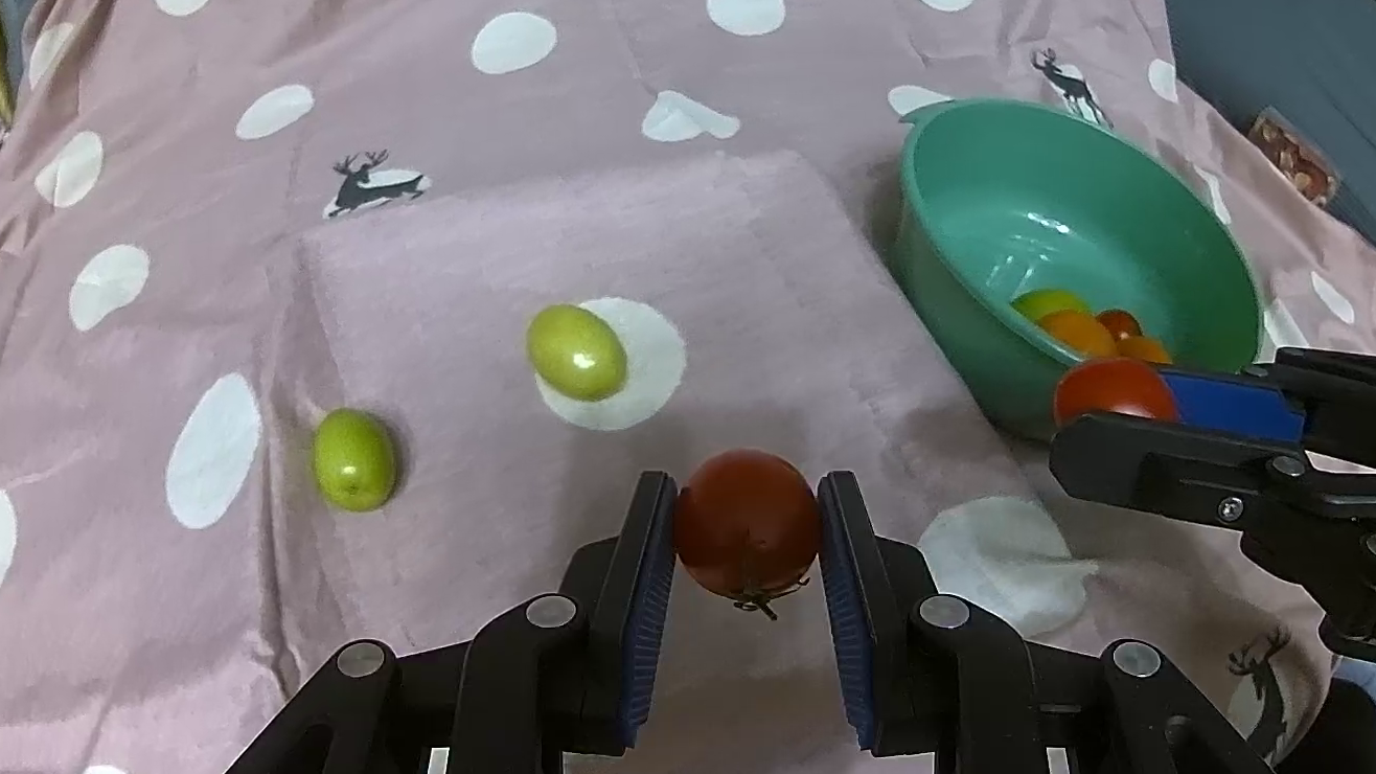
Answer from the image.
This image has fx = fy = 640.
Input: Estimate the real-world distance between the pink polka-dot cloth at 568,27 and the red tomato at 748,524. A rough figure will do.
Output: 0.46 m
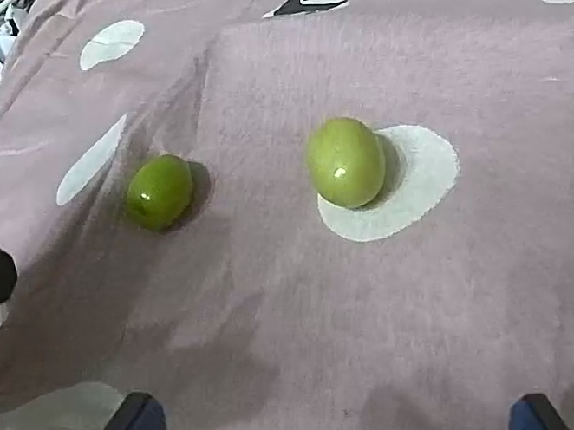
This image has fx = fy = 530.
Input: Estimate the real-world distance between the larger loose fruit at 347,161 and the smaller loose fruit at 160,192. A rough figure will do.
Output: 0.10 m
